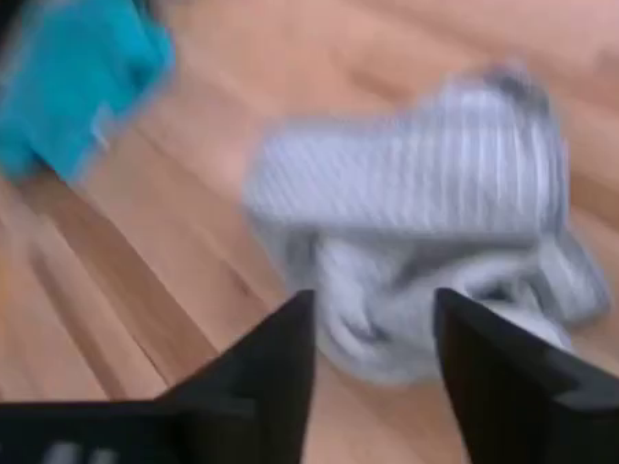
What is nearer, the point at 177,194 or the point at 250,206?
the point at 250,206

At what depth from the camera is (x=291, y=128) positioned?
8.05 inches

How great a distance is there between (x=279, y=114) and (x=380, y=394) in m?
0.18

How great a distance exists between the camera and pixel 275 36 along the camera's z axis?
11.90 inches

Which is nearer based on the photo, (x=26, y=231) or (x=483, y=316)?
(x=483, y=316)

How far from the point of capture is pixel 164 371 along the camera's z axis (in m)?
0.29

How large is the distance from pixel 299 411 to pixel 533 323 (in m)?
0.12

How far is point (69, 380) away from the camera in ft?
1.11

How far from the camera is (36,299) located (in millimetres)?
380

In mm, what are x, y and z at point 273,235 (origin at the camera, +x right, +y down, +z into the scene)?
(-16, 2, 209)

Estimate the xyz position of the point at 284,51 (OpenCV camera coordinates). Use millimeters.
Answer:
(-16, -119, 294)

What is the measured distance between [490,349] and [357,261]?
0.11 metres

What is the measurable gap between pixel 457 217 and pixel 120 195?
0.903 ft

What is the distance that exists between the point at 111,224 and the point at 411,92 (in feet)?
0.80

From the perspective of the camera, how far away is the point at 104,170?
0.37 m

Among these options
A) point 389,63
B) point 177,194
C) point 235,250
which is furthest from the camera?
point 177,194

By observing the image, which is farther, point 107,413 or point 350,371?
point 350,371

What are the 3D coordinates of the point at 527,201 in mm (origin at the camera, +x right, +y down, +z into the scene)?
(80, -11, 159)

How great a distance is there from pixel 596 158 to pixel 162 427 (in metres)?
0.21

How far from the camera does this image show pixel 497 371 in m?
0.07

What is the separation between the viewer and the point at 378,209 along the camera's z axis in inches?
7.01

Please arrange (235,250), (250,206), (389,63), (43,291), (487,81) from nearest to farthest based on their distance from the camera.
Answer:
(487,81)
(250,206)
(389,63)
(235,250)
(43,291)

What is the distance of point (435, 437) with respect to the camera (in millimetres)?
201
